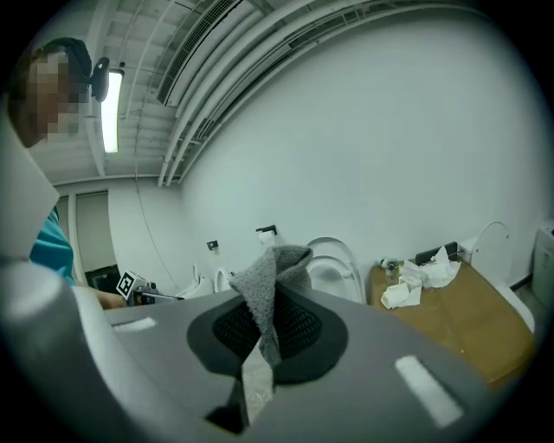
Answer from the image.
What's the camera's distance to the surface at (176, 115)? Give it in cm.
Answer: 105.5 centimetres
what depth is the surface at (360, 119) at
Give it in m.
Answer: 0.677 metres
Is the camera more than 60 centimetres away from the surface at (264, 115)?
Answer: yes
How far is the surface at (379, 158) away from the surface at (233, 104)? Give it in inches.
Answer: 63.8 inches
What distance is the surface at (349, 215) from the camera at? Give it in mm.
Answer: 839 millimetres
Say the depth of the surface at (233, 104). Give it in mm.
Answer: 1224 millimetres
